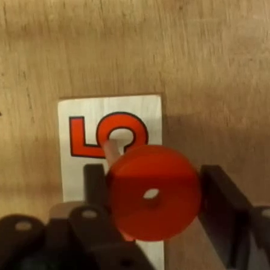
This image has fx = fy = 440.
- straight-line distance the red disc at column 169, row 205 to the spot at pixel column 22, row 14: 12.8 centimetres
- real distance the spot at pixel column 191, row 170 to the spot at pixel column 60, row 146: 9.8 centimetres
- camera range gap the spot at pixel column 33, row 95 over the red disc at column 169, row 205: 7.1 centimetres
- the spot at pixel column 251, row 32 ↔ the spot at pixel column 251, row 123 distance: 4.7 centimetres
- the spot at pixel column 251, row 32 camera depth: 23.7 centimetres
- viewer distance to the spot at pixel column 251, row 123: 24.8 centimetres
